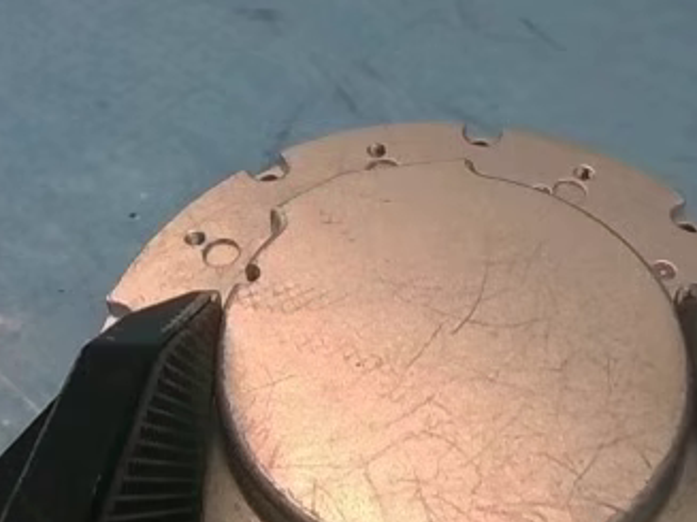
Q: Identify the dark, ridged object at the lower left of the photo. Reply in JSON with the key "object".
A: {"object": "gripper finger"}
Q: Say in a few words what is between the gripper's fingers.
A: A scratched, round metallic disc
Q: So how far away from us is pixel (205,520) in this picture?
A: 9.0cm
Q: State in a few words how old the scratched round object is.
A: Can't tell from the photo
